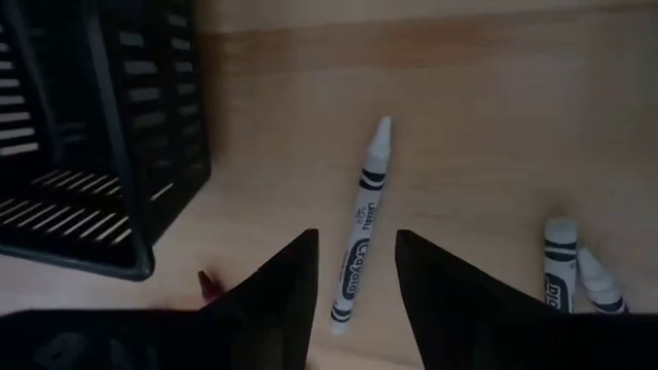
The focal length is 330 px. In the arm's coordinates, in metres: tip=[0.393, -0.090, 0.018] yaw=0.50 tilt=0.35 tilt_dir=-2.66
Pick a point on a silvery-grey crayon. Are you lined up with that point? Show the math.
Silvery-grey crayon: at (362, 231)
Where the gripper would land: (372, 226)
Gap right in the image ≈ -0.004 m
Gap up in the image ≈ -0.003 m
Image right, in the arm's axes = (cos(yaw), sin(yaw)) = (cos(0.50), sin(0.50)) = (0.878, 0.479)
Image up, in the arm's axes = (-sin(yaw), cos(yaw)) = (-0.479, 0.878)
Move = gap right × image right + gap up × image up = -0.004 × (0.878, 0.479) + (-0.003) × (-0.479, 0.878) = (-0.002, -0.005) m
Target = tip + move = (0.393, -0.090) + (-0.002, -0.005) = (0.391, -0.095) m
Distance to move = √((-0.002)² + (-0.005)²) = 0.005 m
Lined up (within 0.02 m)? 0.005 < 0.02, so yes
